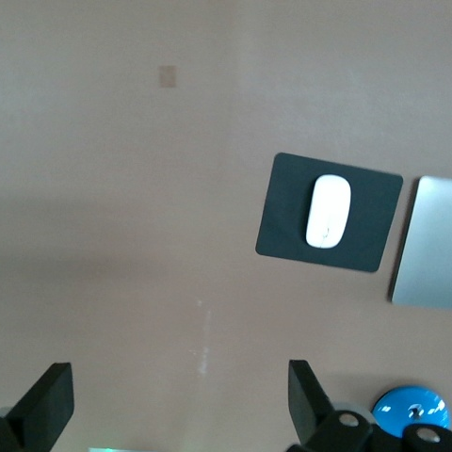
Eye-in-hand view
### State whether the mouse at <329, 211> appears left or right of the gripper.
Right

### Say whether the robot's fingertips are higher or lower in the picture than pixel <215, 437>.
Higher

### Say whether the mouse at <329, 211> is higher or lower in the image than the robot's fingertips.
Higher

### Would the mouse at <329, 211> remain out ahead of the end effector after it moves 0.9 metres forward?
No

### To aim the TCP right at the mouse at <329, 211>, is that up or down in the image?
Up

